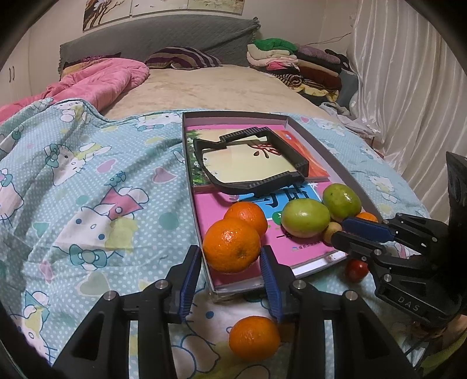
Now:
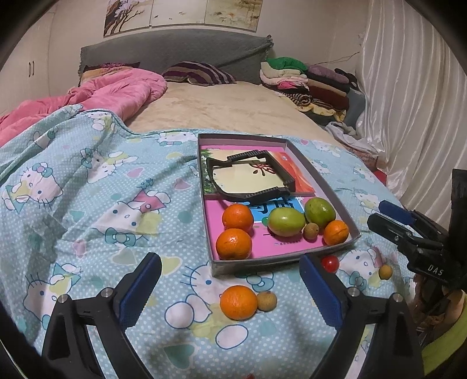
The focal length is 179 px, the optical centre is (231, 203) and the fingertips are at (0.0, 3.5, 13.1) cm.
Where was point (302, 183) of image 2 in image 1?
[314, 166]
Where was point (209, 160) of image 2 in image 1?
[197, 141]
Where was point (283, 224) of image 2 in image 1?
[305, 222]
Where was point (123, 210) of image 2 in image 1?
[88, 218]
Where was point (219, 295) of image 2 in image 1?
[226, 329]
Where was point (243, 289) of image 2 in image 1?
[259, 320]
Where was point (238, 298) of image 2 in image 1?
[253, 333]
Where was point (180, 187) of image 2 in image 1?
[161, 179]
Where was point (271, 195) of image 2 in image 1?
[281, 182]
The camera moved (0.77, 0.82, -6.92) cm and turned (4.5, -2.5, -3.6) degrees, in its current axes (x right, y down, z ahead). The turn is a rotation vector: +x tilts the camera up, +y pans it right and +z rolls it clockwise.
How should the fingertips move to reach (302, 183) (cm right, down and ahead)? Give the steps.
Same point in image 1: (314, 166)
Lens distortion: too large to triangulate
Estimated depth ≈ 32.6 cm
Right of the camera ≈ 13.7 cm
Down from the camera ≈ -3.9 cm
From the fingertips = (right, down, depth) - fingertips = (13.7, -3.9, 32.6) - (0.0, 3.5, 13.1) = (13.7, -7.4, 19.5) cm
Between the fingers? no
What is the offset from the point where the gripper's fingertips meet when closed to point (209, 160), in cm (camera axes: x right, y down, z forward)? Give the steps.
Same point in image 1: (197, 141)
Lens distortion: small
Without the rotation = (197, 141) rotated by (-4.5, 2.5, 3.6) degrees = (209, 155)
Shift in y = 155 - 160 = -5 px, too small to triangulate
Estimated depth ≈ 30.1 cm
Right of the camera ≈ -3.8 cm
Down from the camera ≈ -7.5 cm
From the fingertips = (right, down, depth) - fingertips = (-3.8, -7.5, 30.1) - (0.0, 3.5, 13.1) = (-3.8, -11.0, 17.0) cm
Between the fingers? no
